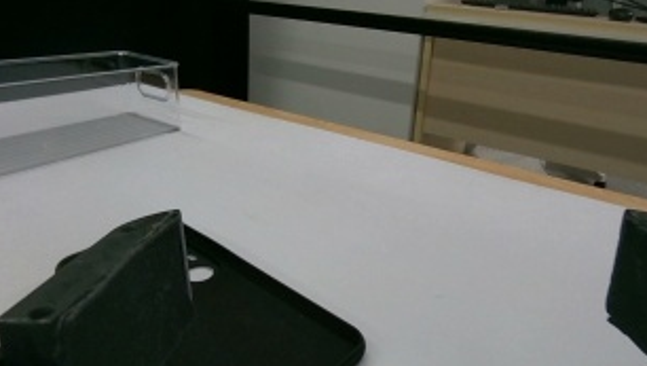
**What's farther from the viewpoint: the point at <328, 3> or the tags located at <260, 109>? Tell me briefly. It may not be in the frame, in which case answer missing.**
missing

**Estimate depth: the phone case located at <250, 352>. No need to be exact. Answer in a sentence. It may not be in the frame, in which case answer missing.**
In camera coordinates, the phone case located at <250, 352> has a depth of 22 cm.

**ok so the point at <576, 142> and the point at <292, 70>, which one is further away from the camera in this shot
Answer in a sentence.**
Comparing the point at <292, 70> and the point at <576, 142>, the more distant object is the point at <292, 70>.

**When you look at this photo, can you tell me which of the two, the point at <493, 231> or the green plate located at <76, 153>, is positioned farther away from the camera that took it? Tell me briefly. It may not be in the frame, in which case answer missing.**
missing

